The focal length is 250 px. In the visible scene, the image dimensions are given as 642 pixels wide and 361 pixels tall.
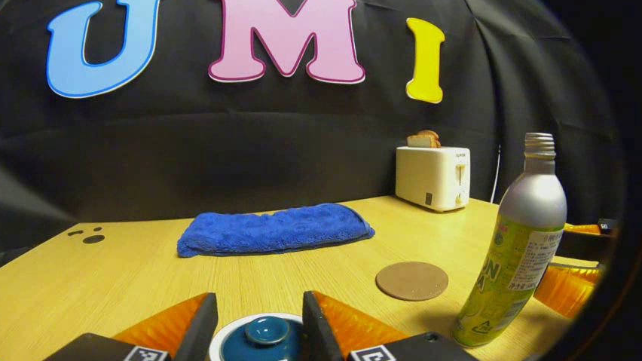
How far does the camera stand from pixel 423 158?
57.9 cm

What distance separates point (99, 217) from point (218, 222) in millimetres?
341

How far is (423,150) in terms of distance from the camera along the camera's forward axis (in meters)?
0.573

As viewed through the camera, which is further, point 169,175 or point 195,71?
point 169,175

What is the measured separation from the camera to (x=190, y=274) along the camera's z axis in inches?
11.09

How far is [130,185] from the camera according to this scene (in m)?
0.422

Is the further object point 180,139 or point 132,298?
point 180,139

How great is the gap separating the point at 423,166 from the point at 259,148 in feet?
1.336

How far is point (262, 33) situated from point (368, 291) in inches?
21.93

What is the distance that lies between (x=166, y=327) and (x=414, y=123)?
0.724 m

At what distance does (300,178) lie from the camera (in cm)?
58.1

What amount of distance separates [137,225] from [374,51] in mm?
790

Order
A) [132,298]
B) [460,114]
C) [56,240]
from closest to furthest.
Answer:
[132,298] < [56,240] < [460,114]

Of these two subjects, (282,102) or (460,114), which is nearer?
(282,102)

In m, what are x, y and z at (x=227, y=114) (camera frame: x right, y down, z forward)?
(-0.190, -0.161, 0.460)

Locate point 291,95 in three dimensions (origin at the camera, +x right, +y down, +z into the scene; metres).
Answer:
(-0.055, -0.213, 0.500)

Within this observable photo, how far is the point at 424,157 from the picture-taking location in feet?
1.883

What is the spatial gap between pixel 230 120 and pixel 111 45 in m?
0.348

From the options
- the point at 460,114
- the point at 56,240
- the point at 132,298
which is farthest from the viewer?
the point at 460,114

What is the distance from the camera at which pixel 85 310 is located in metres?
0.133

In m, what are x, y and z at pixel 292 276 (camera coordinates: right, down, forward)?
(-0.032, 0.145, 0.298)

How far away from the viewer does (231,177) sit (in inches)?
20.24

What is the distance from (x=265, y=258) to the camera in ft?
1.155
